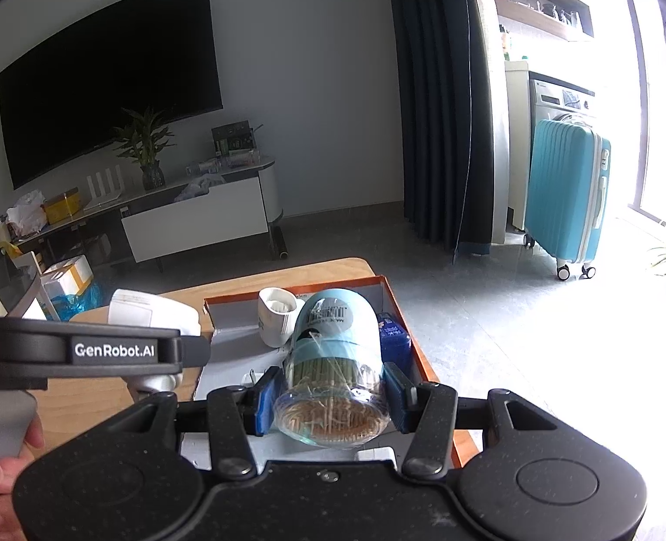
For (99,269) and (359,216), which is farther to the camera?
(359,216)

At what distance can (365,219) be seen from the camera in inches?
64.68

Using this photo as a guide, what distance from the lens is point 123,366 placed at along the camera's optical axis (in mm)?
84

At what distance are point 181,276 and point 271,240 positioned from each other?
43.7 centimetres

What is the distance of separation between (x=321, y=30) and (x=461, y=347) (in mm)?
1427

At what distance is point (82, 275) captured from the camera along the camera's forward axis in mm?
1065

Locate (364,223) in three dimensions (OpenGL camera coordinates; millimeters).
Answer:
(159, 240, -1635)

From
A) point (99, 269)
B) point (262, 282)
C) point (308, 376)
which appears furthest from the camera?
point (99, 269)

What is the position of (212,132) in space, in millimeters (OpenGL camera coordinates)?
(-535, 629, -1306)

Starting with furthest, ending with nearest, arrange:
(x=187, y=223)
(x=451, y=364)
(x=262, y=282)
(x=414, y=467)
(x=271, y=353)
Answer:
(x=187, y=223)
(x=451, y=364)
(x=262, y=282)
(x=271, y=353)
(x=414, y=467)

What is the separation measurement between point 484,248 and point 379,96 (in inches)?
33.55

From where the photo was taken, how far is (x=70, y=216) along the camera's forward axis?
3.820 ft

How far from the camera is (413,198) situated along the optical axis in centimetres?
147.0

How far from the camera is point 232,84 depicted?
49.40 inches

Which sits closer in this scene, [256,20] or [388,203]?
[256,20]

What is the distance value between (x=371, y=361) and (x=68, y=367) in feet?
0.333

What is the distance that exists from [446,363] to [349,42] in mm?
1399

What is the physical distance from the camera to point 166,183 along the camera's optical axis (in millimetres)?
1245

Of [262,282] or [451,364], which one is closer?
[262,282]

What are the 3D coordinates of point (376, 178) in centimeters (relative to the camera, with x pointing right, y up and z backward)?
(21.6, 46.2, -158.4)

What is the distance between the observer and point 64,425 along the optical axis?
241 mm

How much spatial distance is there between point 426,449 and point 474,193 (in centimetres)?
118.3

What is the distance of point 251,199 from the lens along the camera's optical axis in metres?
1.130
